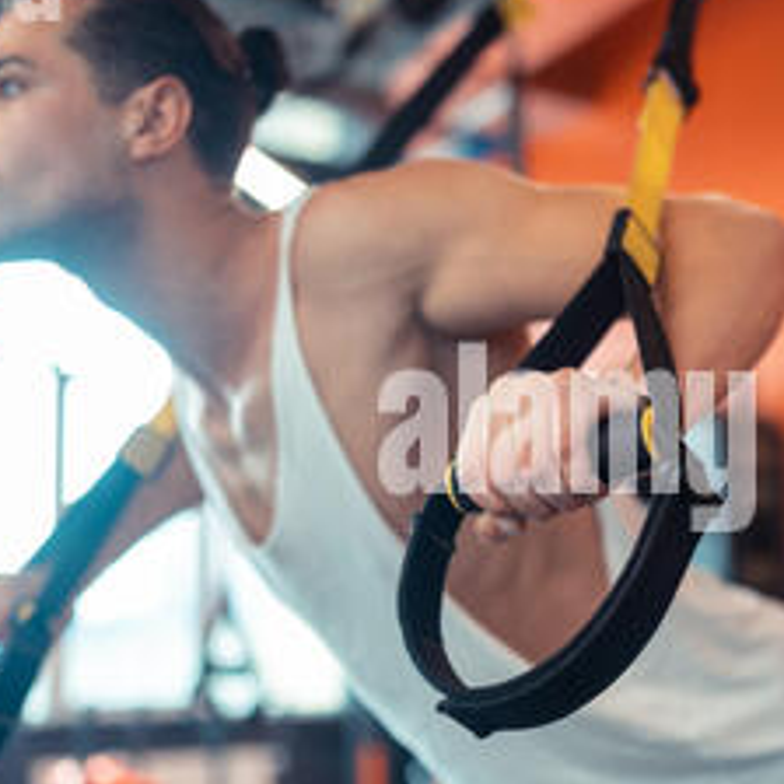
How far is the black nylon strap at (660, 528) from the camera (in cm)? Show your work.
Opposite edges: (624, 214), (476, 736)
Physical span: about 26.0 cm
Span in the image = sqrt((624 - 476)^2 + (736 - 214)^2) = 543 px
Focal length: about 1320 px
Depth = focal length * physical span / span in the image = 1320 * 26.0 / 543 = 63.2 cm
